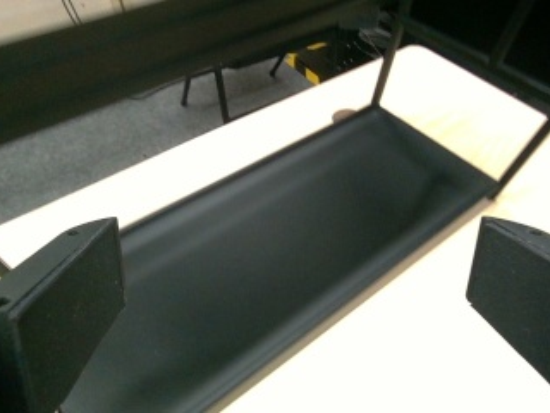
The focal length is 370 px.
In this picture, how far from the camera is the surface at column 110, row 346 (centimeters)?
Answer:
Approximately 32.3 cm.
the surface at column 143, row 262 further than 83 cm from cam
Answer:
No.
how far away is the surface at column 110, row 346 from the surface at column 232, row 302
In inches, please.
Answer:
Approximately 4.5 in.
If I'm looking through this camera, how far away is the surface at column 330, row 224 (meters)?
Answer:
Approximately 0.419 m.
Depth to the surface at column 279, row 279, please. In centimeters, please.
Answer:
Approximately 37.3 cm.
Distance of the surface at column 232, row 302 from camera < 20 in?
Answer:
Yes.
